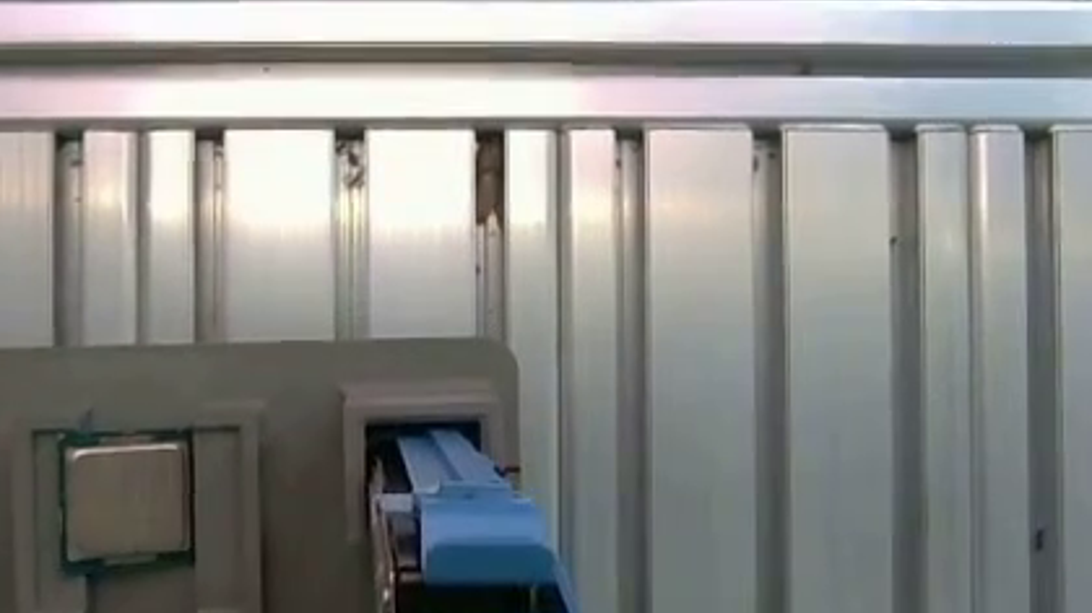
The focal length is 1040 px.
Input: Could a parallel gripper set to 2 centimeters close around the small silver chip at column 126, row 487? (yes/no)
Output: no
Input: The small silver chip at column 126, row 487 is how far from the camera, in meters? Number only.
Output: 0.273
